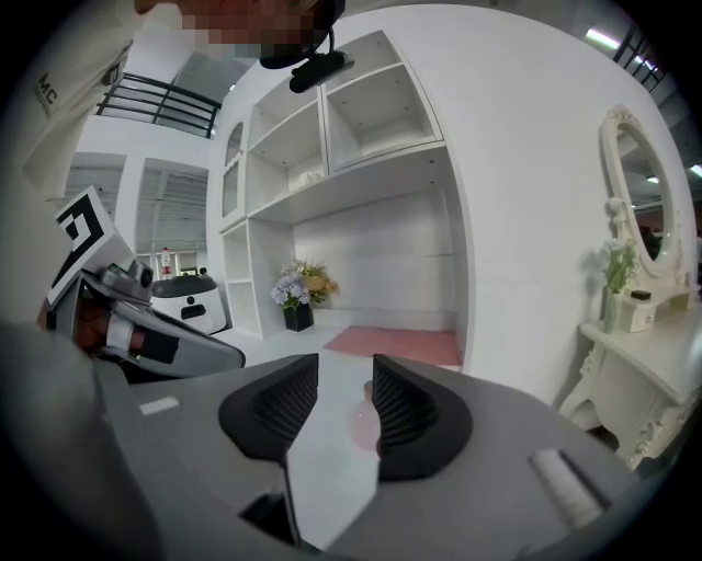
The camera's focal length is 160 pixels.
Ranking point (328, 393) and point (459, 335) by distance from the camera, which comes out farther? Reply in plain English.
Point (459, 335), by depth.

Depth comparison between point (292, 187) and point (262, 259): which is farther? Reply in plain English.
The more distant is point (292, 187).

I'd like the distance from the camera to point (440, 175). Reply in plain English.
It's about 39.0 centimeters away.

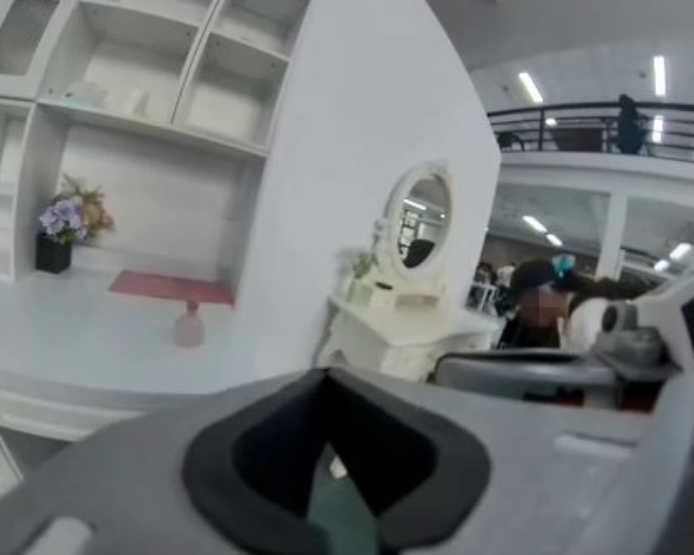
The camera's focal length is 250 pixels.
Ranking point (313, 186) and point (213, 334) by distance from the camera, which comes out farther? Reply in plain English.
Point (313, 186), by depth.

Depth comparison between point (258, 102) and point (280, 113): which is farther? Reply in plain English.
The more distant is point (258, 102).

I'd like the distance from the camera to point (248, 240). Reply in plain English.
It's about 71.4 centimeters away.

